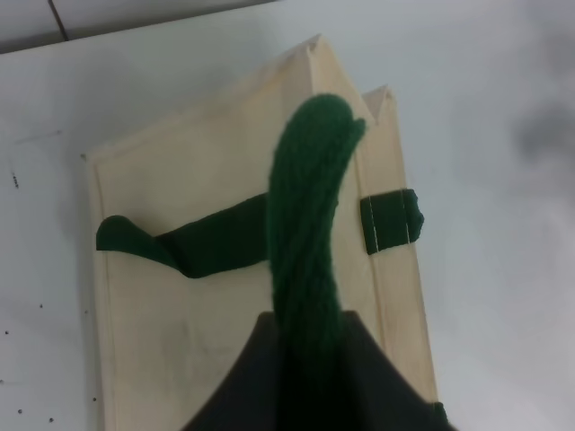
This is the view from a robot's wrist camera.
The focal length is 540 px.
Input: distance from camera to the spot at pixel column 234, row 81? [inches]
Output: ~19.3 inches.
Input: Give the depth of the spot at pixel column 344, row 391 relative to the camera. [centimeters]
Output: ~9.5 centimeters.
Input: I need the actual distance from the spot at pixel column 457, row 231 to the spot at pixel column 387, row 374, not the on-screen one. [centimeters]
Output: ~41.6 centimeters.
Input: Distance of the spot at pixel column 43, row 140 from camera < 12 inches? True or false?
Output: False.
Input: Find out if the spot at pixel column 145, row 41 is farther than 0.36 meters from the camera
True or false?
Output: True.
